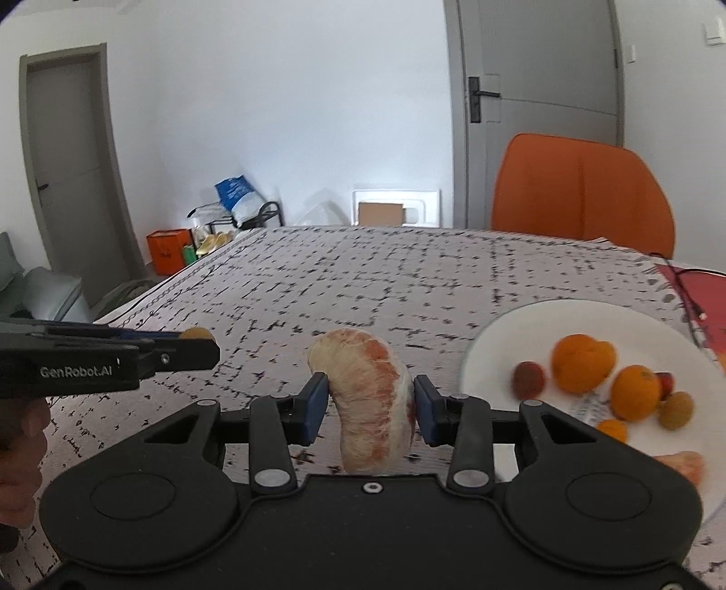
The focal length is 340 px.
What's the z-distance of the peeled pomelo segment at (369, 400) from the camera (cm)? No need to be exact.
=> 13 cm
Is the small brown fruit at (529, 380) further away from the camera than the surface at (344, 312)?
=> No
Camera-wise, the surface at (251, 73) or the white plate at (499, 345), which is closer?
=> The white plate at (499, 345)
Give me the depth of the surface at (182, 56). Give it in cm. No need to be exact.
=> 153 cm
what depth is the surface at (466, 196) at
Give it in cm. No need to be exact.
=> 160 cm
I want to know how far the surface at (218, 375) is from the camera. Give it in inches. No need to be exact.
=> 10 in
